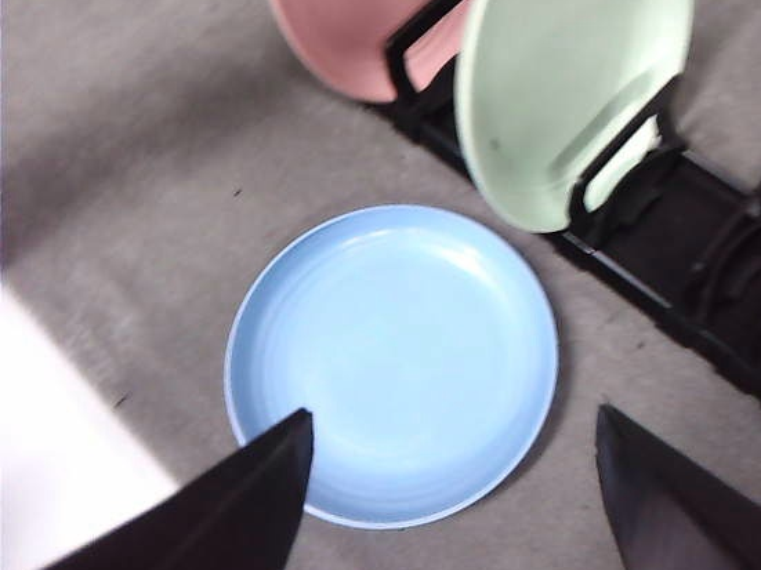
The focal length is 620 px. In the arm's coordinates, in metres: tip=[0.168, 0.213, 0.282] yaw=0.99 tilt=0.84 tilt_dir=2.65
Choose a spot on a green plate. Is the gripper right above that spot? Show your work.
Green plate: at (575, 35)
Where the gripper would land: (491, 535)
Gap right in the picture ≈ 0.058 m
Gap up in the picture ≈ 0.275 m
Picture right, in the arm's axes = (cos(yaw), sin(yaw)) = (cos(0.99), sin(0.99)) = (0.549, 0.836)
Picture up, in the arm's axes = (-sin(yaw), cos(yaw)) = (-0.836, 0.549)
Move = gap right × picture right + gap up × picture up = 0.058 × (0.549, 0.836) + 0.275 × (-0.836, 0.549) = (-0.198, 0.199) m
Target = tip + move = (0.168, 0.213) + (-0.198, 0.199) = (-0.030, 0.412) m
Length of the move = √((-0.198)² + 0.199²) = 0.281 m
Lined up (within 0.02 m)? 0.281 ≥ 0.02, so no
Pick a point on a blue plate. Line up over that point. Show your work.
Blue plate: at (397, 322)
Where the gripper would land: (491, 535)
Gap right in the picture ≈ -0.059 m
Gap up in the picture ≈ 0.126 m
Picture right, in the arm's axes = (cos(yaw), sin(yaw)) = (cos(0.99), sin(0.99)) = (0.549, 0.836)
Picture up, in the arm's axes = (-sin(yaw), cos(yaw)) = (-0.836, 0.549)
Move = gap right × picture right + gap up × picture up = -0.059 × (0.549, 0.836) + 0.126 × (-0.836, 0.549) = (-0.138, 0.020) m
Target = tip + move = (0.168, 0.213) + (-0.138, 0.020) = (0.030, 0.233) m
Length of the move = √((-0.138)² + 0.020²) = 0.139 m
Lined up to begin with (within 0.02 m)? 0.139 ≥ 0.02, so no
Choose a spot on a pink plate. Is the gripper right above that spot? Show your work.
Pink plate: at (339, 0)
Where the gripper would land: (491, 535)
Gap right in the picture ≈ -0.094 m
Gap up in the picture ≈ 0.321 m
Picture right, in the arm's axes = (cos(yaw), sin(yaw)) = (cos(0.99), sin(0.99)) = (0.549, 0.836)
Picture up, in the arm's axes = (-sin(yaw), cos(yaw)) = (-0.836, 0.549)
Move = gap right × picture right + gap up × picture up = -0.094 × (0.549, 0.836) + 0.321 × (-0.836, 0.549) = (-0.320, 0.098) m
Target = tip + move = (0.168, 0.213) + (-0.320, 0.098) = (-0.152, 0.311) m
Length of the move = √((-0.320)² + 0.098²) = 0.335 m
Lined up (within 0.02 m)? 0.335 ≥ 0.02, so no
